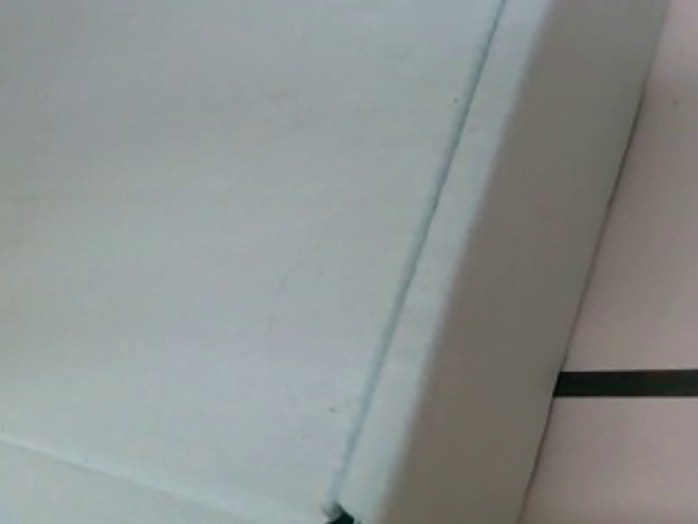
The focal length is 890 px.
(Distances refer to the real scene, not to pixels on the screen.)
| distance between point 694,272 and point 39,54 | 11.6 centimetres |
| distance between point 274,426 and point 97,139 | 6.4 centimetres |
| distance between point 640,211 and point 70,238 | 8.6 centimetres |
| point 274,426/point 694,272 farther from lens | Point 694,272 |
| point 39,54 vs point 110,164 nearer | Point 110,164 |
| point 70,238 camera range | 13.2 centimetres |
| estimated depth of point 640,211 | 13.9 centimetres |
